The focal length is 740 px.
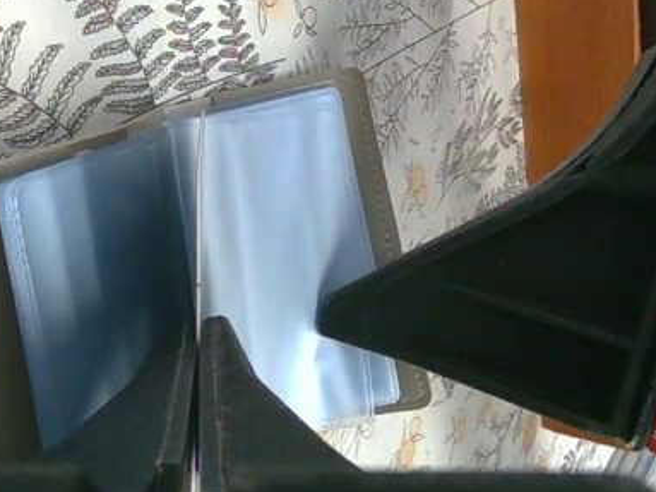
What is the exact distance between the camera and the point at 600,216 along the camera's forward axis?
197 millimetres

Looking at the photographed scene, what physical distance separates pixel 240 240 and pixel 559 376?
0.09 metres

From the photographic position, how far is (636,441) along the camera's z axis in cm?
18.7

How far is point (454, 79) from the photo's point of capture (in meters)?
0.30

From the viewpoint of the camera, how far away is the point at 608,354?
0.20 metres

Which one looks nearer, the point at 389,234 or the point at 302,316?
the point at 302,316

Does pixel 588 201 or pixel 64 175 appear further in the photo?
pixel 588 201

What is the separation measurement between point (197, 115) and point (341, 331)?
7.6 centimetres

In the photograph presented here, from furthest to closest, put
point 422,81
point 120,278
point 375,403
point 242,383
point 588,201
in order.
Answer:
point 422,81 > point 375,403 > point 588,201 > point 120,278 > point 242,383

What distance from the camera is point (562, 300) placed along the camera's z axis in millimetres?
201

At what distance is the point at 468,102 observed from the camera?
315 mm

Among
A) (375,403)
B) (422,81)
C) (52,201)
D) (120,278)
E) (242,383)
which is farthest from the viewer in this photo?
(422,81)

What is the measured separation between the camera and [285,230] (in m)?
0.20

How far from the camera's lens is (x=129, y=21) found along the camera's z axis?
6.39 inches

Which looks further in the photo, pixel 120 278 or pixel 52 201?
pixel 120 278

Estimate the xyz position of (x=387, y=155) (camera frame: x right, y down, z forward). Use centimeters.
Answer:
(2.0, -3.2, 26.4)

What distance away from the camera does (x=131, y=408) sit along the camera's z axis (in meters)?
0.09

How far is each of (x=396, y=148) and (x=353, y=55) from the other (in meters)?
0.04

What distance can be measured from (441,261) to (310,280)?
36 millimetres

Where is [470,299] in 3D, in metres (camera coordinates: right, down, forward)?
(0.037, 0.014, 0.207)

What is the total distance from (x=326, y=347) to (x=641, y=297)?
8.1 centimetres

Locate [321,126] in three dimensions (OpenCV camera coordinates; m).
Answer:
(-0.003, -0.034, 0.212)

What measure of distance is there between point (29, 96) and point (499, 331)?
13.4 centimetres
